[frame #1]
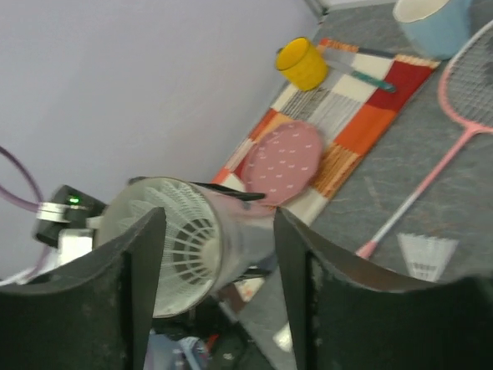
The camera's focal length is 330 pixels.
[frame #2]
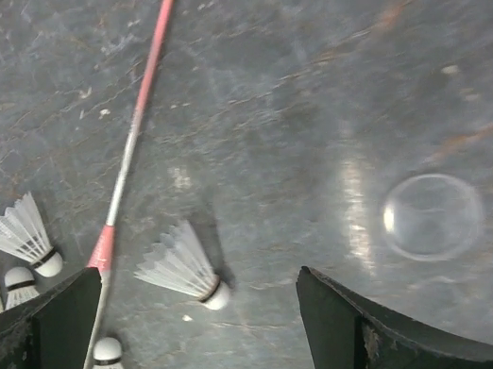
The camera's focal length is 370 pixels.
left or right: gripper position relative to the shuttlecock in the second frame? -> Right.
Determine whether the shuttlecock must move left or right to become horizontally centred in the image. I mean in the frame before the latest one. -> Left.
